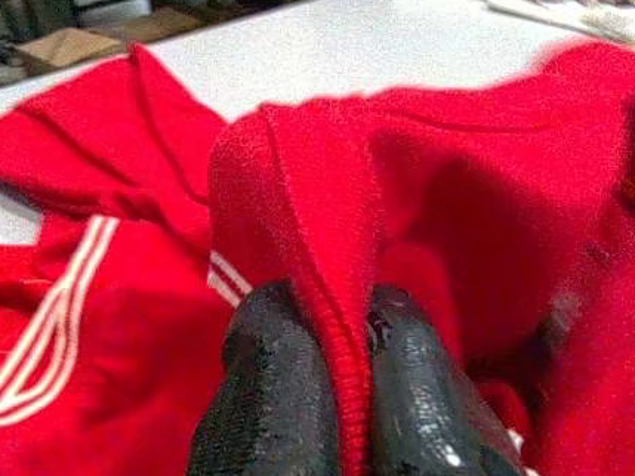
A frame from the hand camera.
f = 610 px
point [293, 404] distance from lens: 0.059m
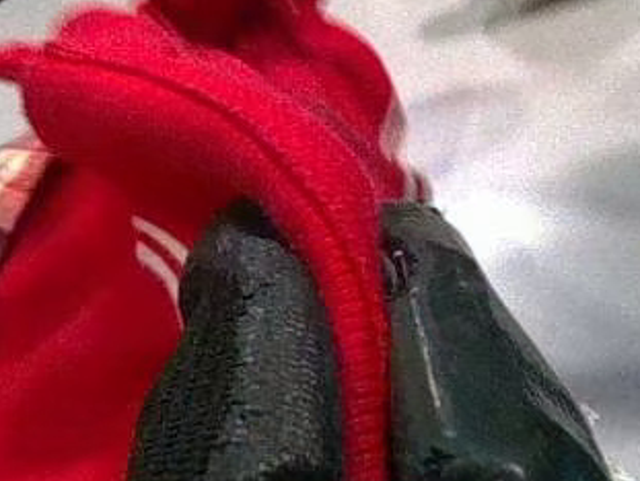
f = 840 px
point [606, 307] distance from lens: 0.238m
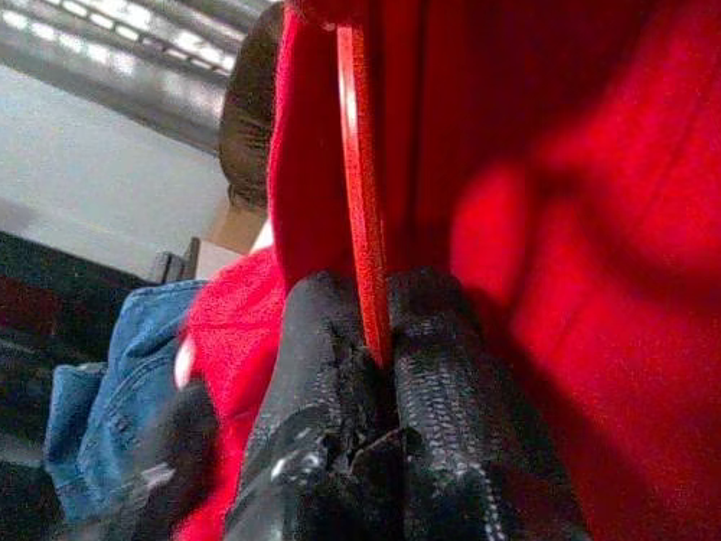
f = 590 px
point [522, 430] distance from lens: 0.063m
